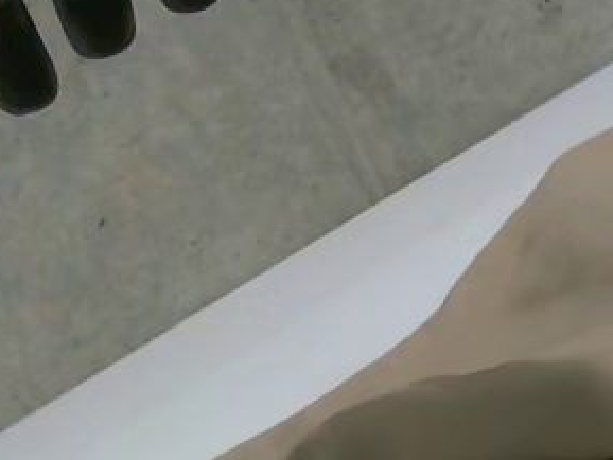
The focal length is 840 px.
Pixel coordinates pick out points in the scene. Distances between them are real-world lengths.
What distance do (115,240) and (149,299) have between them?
5.4cm

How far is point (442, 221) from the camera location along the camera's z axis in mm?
562

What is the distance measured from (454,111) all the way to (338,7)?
132 mm

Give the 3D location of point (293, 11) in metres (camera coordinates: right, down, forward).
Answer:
(-0.009, -0.172, 0.675)

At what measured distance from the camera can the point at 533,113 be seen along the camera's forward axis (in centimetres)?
72.1

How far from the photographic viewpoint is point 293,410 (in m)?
0.400

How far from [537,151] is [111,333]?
1.172ft

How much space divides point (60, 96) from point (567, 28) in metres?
0.431

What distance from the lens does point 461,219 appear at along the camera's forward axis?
0.541 m

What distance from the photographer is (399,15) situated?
0.697 meters

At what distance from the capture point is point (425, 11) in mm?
703

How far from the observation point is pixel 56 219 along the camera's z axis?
64.7cm

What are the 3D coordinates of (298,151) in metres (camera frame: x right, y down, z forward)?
(-0.006, -0.063, 0.689)

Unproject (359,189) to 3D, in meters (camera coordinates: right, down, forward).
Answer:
(0.045, -0.033, 0.706)

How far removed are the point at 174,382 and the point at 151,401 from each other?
2.0 centimetres

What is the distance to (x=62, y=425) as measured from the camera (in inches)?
22.86

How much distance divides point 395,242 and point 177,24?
0.243 m

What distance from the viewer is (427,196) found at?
64.3 centimetres
